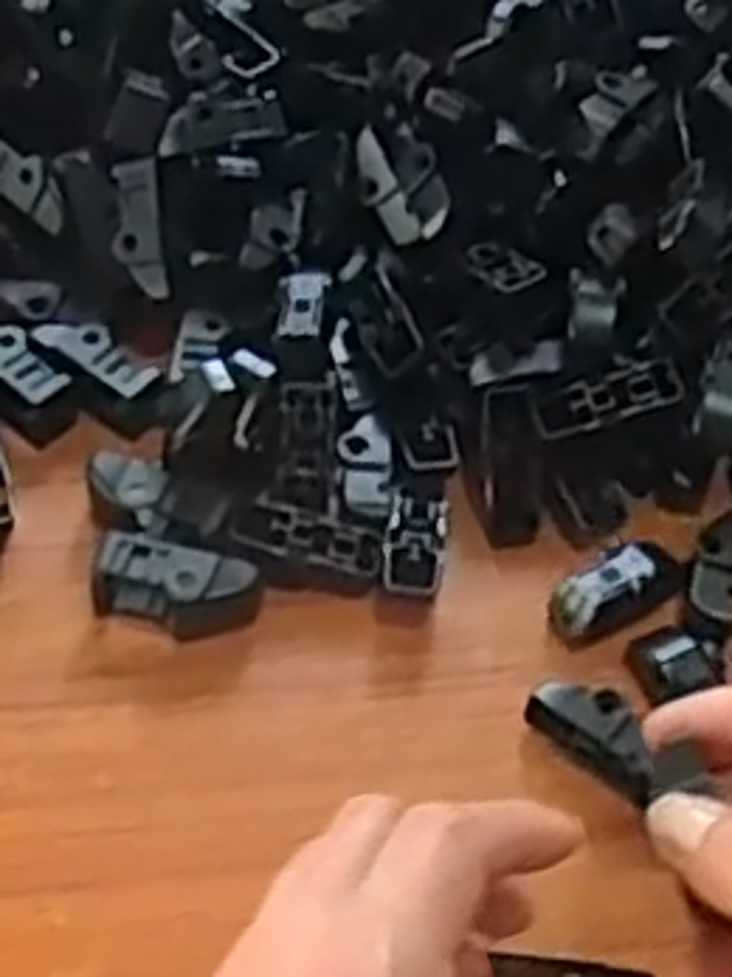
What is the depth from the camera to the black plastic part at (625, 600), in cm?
50.6
